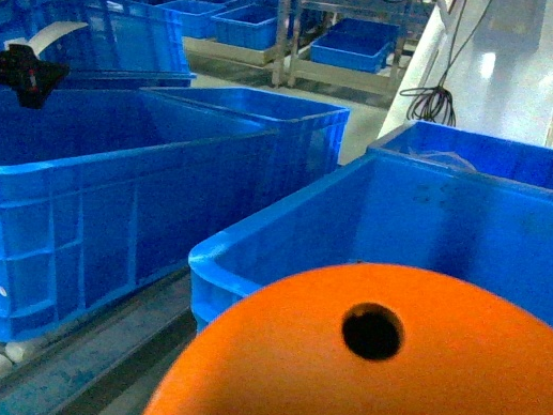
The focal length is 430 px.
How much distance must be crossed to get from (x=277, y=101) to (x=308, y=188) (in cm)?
77.8

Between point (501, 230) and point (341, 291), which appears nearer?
point (341, 291)

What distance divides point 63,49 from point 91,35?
79 millimetres

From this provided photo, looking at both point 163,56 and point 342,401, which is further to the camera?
point 163,56

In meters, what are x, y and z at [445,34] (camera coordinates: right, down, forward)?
(0.456, -0.467, 1.185)

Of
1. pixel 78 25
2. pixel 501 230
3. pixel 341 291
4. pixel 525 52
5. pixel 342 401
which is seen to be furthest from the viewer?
pixel 525 52

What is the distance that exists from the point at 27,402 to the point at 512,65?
123.7cm

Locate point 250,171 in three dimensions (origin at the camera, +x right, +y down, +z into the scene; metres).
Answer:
(-0.038, -0.051, 0.620)

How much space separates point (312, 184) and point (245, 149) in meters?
0.202

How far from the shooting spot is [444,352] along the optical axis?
7.5 cm

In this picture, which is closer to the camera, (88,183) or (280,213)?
(280,213)

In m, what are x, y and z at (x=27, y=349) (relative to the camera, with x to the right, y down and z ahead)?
(-0.226, 0.129, 0.373)

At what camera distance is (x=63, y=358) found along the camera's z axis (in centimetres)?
33.3

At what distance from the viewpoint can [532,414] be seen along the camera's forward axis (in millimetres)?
65

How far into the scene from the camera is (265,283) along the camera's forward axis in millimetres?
333

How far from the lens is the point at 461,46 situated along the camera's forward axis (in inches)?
44.61

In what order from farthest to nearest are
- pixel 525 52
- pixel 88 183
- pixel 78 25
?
pixel 525 52
pixel 78 25
pixel 88 183

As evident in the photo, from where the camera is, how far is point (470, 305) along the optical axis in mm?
85

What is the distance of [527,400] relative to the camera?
2.63 inches

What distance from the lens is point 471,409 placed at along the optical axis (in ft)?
0.218

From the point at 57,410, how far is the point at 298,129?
57.9 centimetres

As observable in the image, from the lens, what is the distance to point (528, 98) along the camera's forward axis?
1.113 m

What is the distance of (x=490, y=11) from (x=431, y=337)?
1.237 meters
